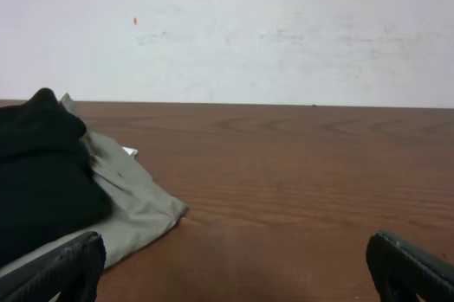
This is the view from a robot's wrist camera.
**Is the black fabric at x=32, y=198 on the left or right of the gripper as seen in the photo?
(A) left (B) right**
(A)

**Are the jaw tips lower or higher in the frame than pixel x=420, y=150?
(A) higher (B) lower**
(B)

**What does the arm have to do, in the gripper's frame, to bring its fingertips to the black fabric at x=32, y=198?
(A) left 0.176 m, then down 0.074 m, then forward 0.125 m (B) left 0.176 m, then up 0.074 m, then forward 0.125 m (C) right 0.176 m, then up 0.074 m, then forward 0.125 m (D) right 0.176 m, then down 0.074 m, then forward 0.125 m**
(A)

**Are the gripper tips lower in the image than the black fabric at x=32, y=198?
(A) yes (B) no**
(A)

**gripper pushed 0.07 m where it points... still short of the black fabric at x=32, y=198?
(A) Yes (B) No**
(A)

